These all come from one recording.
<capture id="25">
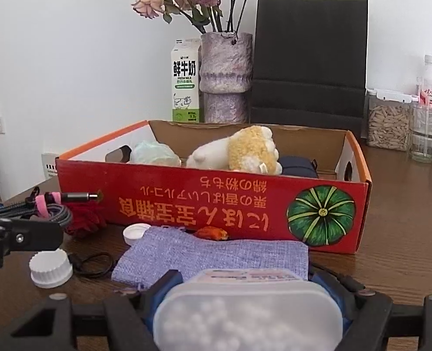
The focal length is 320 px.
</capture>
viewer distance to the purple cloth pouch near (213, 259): 0.243 m
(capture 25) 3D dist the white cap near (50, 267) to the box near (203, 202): 0.150 m
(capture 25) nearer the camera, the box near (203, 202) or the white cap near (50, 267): the white cap
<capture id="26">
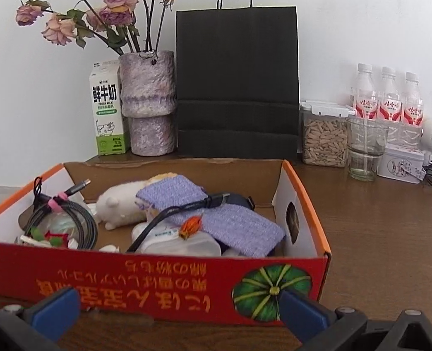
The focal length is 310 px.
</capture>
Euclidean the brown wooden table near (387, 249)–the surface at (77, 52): 0.862 m
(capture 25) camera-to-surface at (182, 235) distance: 0.280 m
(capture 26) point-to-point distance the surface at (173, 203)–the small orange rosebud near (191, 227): 0.057 m
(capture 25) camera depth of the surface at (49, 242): 0.175 m
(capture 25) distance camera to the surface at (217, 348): 0.084 m
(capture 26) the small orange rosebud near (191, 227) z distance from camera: 0.254 m
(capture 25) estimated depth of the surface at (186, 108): 0.826 m
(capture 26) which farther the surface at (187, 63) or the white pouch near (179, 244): the surface at (187, 63)
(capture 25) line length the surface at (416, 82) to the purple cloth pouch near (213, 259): 0.687 m
